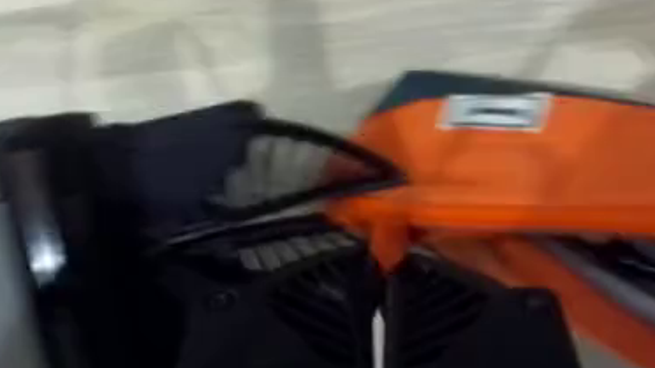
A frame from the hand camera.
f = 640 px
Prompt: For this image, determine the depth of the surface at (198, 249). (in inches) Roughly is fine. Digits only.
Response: 8

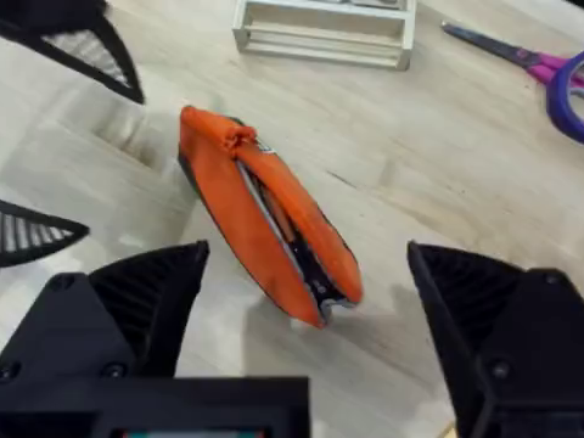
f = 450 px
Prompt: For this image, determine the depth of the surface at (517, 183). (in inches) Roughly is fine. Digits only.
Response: 18

